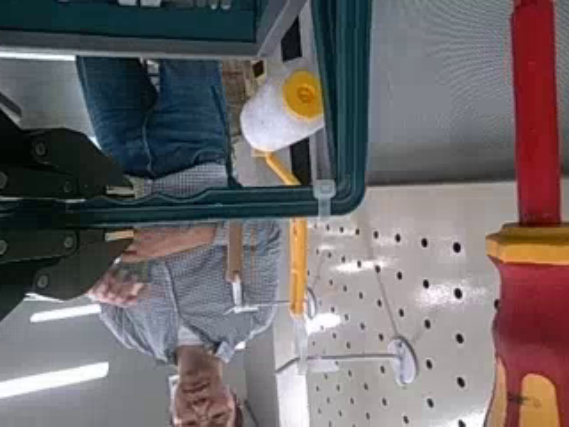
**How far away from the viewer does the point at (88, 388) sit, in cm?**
325.3cm.

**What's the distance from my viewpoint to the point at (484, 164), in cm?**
24.9cm.

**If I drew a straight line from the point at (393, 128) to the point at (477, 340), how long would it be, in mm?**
185mm.

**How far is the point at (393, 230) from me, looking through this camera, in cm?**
29.6cm.

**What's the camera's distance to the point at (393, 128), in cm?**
33.5cm.

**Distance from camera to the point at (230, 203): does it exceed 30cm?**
Nope.

